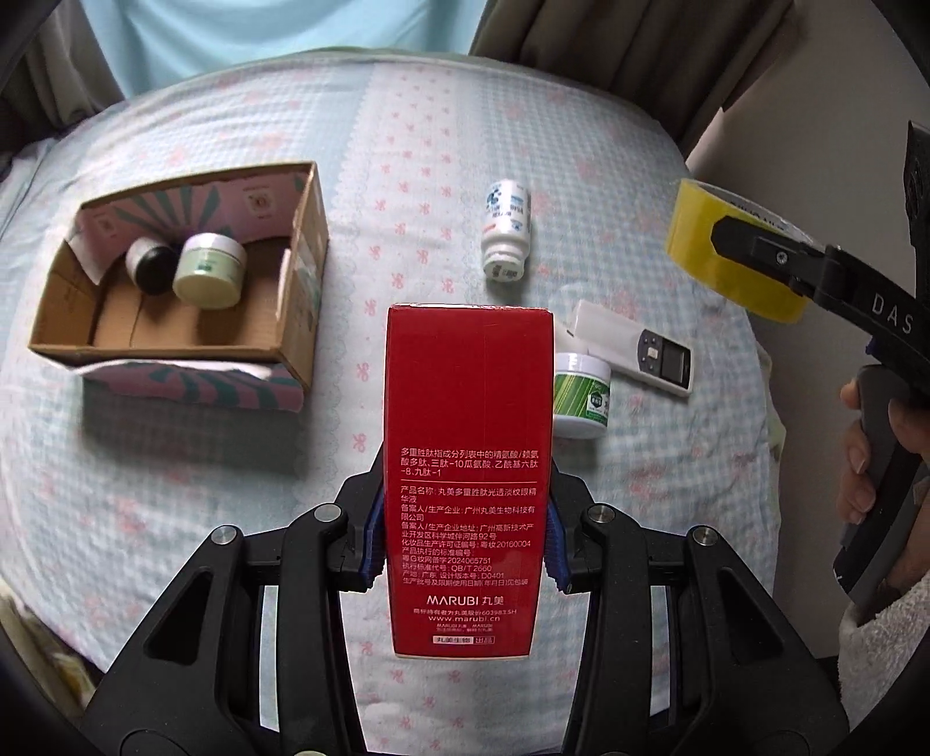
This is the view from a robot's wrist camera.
What is the distance between the camera and the white jar seen at [582, 376]? -> ~26.9cm.
How wide is the white bottle seen at [505, 234], for grasping purposes? -> ~4.6cm.
Which of the yellow tape roll seen at [702, 206] and the white bottle seen at [505, 234] is at the greater distance from the camera? -> The white bottle.
